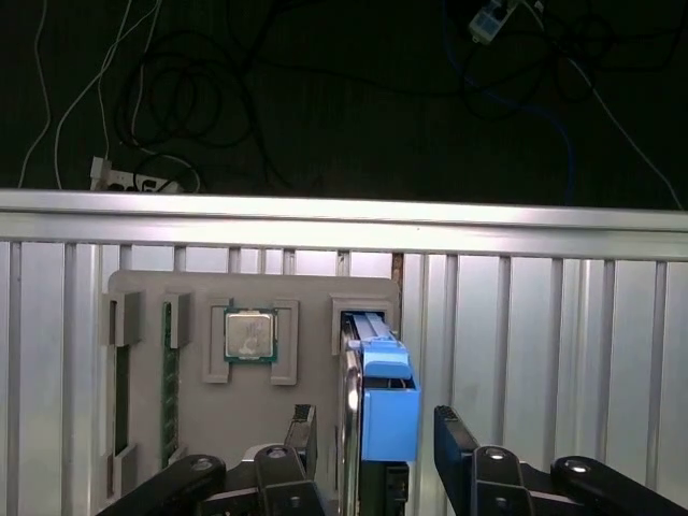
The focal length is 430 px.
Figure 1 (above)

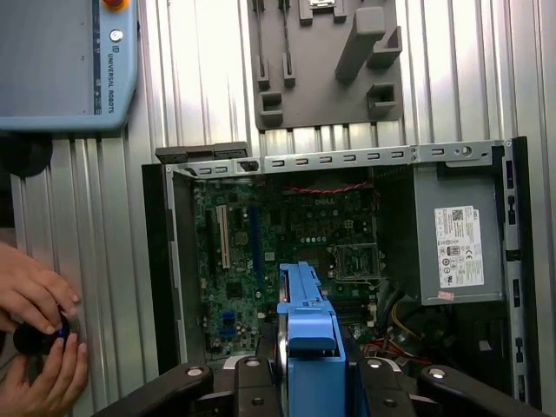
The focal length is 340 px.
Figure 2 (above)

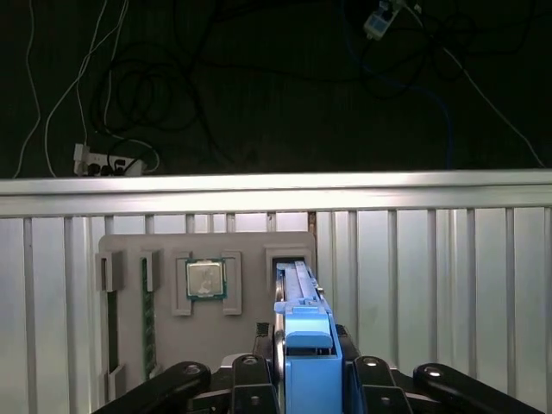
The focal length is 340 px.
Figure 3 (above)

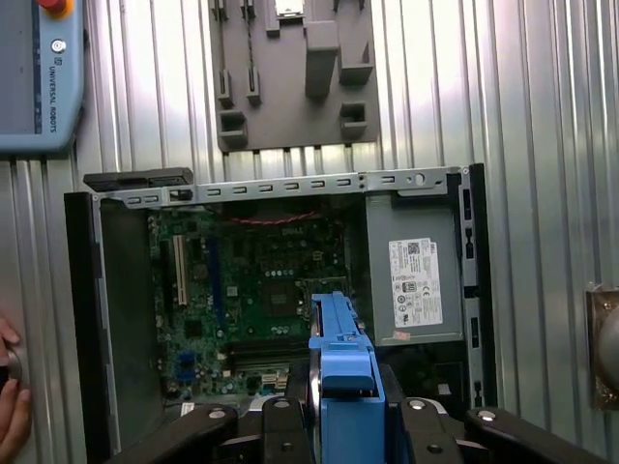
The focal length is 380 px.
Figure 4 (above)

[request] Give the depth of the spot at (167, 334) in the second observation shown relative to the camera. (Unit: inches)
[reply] 13
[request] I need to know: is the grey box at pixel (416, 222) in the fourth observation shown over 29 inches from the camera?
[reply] No
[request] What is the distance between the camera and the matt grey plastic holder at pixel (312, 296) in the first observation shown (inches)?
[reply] 12
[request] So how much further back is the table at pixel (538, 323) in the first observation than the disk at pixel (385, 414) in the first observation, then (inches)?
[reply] 6
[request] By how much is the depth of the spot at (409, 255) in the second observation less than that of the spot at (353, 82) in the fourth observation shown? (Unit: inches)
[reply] 5
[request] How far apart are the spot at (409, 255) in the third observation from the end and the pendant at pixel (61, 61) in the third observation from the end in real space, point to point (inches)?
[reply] 20
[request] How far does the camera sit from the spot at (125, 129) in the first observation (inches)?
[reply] 44
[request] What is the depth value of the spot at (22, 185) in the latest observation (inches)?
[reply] 20
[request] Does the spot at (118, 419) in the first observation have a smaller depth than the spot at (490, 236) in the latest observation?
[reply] Yes
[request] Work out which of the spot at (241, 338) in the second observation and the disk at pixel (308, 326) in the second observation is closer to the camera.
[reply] disk at pixel (308, 326) in the second observation
